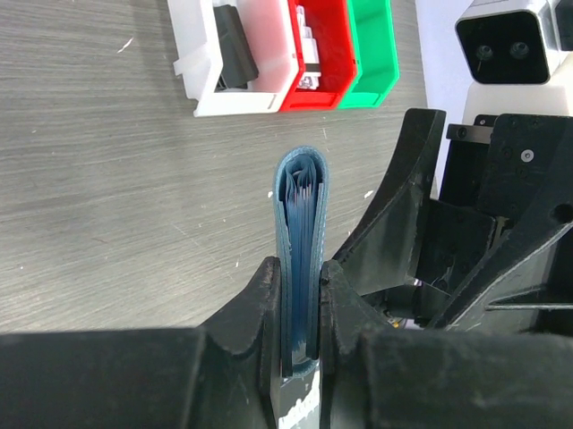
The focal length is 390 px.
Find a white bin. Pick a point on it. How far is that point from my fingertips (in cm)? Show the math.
Where the fingertips would meet: pixel (297, 263), depth: about 14.9 cm
White bin: pixel (266, 17), depth: about 46.1 cm
Forward = object depth - fingertip depth = 46.1 - 14.9 = 31.2 cm
Right of the fingertips: about -4.3 cm
Down from the fingertips: about -25.7 cm
Total distance = sqrt(forward^2 + right^2 + down^2) = sqrt(31.2^2 + (-4.3)^2 + (-25.7)^2) = 40.6 cm
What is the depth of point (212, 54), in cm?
37.7
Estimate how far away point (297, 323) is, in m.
0.121
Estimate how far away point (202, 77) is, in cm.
39.8
